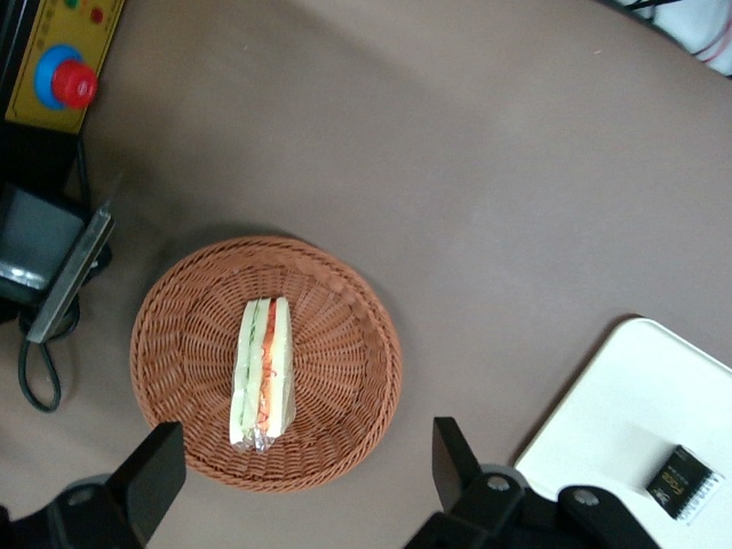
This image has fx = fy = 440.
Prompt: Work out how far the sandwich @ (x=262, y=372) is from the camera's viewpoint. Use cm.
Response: Looks like 44.0cm.

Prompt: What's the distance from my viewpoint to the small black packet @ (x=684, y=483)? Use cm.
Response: Looks like 53.2cm.

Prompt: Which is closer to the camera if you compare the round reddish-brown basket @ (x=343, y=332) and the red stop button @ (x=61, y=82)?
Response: The red stop button is the nearer one.

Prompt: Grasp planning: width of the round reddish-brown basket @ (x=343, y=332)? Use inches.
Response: Best guess: 11.4in.

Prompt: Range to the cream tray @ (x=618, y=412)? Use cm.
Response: The camera is 54.3cm from the cream tray @ (x=618, y=412).

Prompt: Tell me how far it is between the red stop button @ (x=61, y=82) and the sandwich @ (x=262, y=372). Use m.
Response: I get 0.319m.

